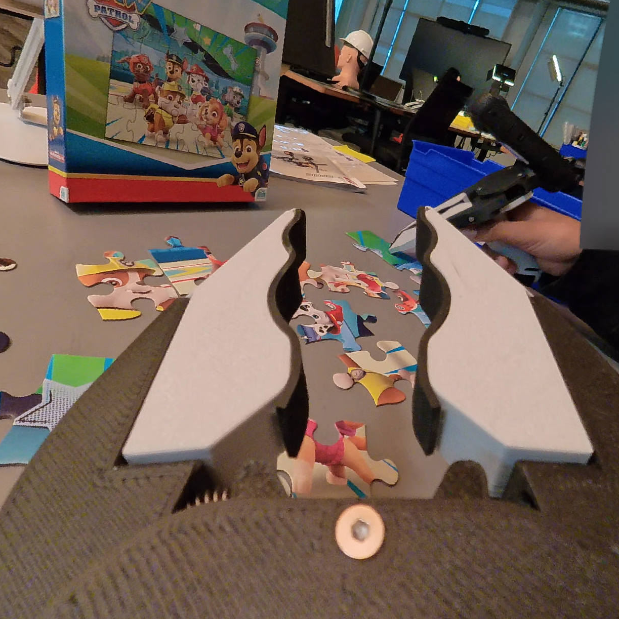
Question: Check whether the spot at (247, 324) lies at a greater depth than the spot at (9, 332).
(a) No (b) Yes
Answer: a

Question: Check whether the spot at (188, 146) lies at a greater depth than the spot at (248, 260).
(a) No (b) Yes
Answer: b

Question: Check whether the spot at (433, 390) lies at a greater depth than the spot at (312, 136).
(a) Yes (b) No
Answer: b

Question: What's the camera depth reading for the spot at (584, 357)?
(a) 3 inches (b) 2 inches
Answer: a

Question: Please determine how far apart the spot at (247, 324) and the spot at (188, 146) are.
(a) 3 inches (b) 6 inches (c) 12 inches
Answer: c

